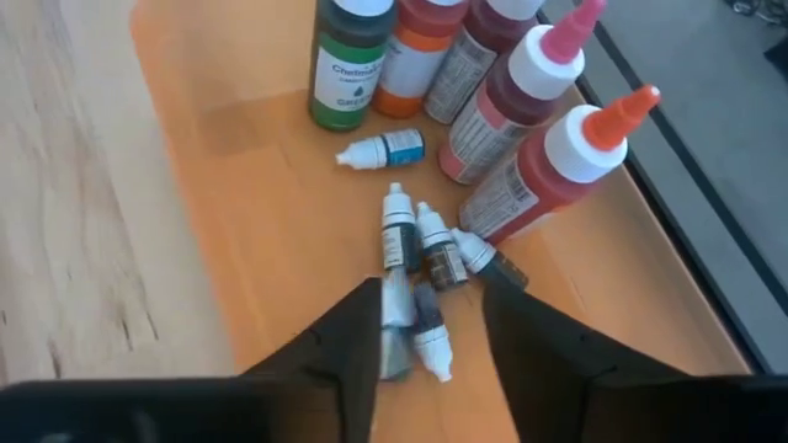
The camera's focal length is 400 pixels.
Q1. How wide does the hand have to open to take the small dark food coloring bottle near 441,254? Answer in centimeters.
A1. 1.5 cm

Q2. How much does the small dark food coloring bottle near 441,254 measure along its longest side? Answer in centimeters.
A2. 4.8 cm

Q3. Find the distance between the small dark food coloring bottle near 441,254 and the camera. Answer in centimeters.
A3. 20.3 cm

